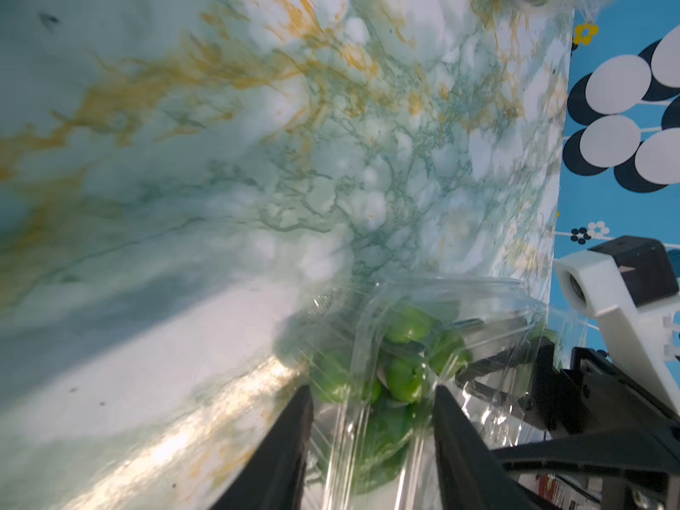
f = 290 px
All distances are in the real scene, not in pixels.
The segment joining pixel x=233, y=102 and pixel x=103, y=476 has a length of 5.0 inches.
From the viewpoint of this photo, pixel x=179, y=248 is 4.2 inches away.
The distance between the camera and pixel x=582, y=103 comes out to 17.0 inches.
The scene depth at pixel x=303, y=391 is 3.6 inches.
